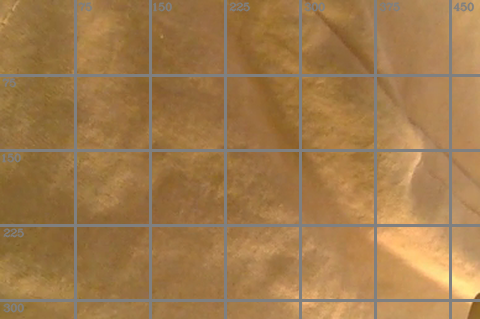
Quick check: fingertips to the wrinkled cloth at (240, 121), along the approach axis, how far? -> About 1.4 inches.
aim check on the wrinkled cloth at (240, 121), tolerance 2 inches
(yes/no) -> Yes.
